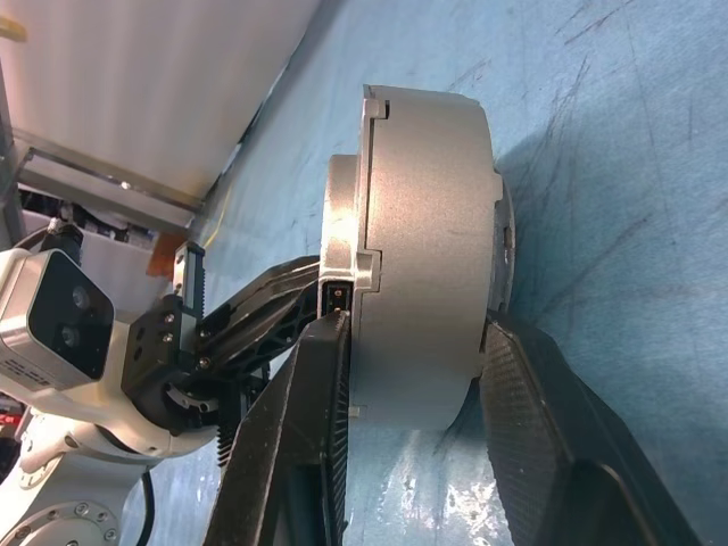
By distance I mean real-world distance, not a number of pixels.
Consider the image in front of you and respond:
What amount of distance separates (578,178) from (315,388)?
10.1cm

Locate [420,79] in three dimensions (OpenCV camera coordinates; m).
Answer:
(0.032, -0.107, 0.245)

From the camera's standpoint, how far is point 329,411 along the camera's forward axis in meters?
0.066

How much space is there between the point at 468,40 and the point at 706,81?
129 mm

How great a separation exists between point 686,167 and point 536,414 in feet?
0.251

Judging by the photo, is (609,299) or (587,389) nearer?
(587,389)

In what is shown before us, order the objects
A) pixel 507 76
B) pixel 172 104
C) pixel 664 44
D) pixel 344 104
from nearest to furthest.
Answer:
pixel 664 44
pixel 507 76
pixel 344 104
pixel 172 104

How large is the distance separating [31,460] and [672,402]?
26.1cm

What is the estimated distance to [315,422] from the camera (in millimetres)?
65

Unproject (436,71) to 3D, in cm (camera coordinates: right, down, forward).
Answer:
(3.9, -10.5, 23.0)

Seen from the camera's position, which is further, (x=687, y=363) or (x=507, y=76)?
(x=507, y=76)

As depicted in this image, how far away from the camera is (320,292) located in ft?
0.331

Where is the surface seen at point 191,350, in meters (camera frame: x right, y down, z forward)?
(-0.062, 0.029, 0.162)

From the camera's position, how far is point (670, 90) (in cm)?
11.2

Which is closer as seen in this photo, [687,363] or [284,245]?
[687,363]

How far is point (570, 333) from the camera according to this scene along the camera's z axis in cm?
11.4

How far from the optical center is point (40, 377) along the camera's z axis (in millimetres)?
154

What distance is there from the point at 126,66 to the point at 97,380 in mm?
753

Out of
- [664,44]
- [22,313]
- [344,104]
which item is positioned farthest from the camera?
[344,104]

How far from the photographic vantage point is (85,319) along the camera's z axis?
16.3cm

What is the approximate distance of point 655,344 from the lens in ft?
0.312

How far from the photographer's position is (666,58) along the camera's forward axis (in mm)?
116

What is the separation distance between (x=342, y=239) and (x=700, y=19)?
0.107 metres
